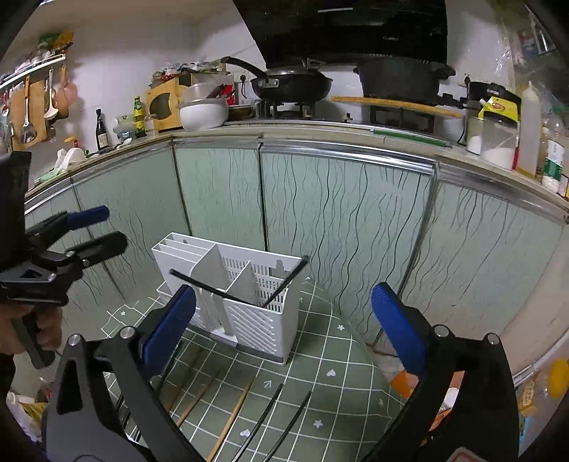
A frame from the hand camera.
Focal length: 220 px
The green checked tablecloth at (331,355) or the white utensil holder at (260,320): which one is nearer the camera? The white utensil holder
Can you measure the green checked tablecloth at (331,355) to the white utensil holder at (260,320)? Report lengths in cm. 17.9 centimeters
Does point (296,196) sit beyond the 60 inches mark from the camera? Nope
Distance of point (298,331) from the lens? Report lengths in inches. 15.3 inches
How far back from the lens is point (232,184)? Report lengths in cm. 69.5 centimeters
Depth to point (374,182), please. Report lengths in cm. 45.2 centimeters
